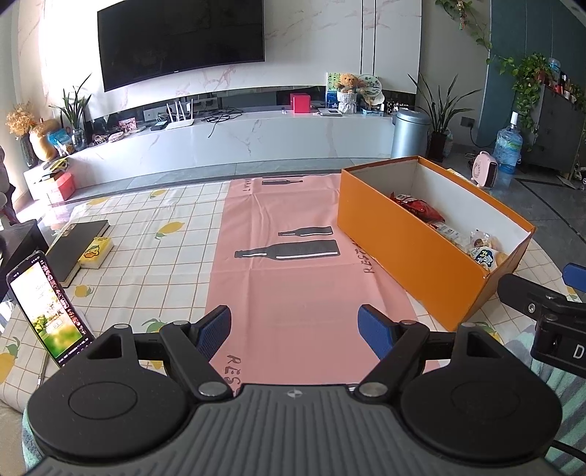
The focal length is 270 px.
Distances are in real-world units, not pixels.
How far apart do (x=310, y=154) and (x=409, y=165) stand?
4.478 ft

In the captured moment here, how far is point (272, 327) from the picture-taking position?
33.8 cm

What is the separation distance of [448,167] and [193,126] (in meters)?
1.874

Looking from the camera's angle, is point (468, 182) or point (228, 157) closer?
point (468, 182)

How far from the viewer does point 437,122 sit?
176.7 centimetres

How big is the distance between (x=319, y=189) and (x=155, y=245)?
0.370 meters

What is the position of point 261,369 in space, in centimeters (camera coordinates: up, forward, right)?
(-14.3, 29.0, -3.7)

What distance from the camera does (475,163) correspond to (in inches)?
62.90

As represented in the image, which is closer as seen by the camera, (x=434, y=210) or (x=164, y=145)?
(x=434, y=210)

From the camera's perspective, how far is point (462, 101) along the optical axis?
5.902ft

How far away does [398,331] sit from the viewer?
0.330 feet

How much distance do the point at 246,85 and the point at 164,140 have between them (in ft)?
2.228

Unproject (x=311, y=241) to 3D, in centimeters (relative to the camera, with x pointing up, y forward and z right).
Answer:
(0.6, 47.3, 3.0)

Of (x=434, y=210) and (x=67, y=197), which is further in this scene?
(x=67, y=197)

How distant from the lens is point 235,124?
1613mm

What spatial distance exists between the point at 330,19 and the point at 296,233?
1782 mm

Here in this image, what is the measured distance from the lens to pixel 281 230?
49.7 cm

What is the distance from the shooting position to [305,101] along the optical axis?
170.2 centimetres

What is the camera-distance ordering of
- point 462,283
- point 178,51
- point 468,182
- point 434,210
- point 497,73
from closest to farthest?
point 462,283 → point 468,182 → point 434,210 → point 178,51 → point 497,73

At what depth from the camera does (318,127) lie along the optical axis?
1.691 m

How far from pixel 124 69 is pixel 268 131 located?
3.853ft

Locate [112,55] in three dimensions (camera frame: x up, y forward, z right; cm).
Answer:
(131.8, 123.7, -127.0)

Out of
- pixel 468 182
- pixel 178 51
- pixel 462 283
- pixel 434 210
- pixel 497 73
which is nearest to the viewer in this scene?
pixel 462 283
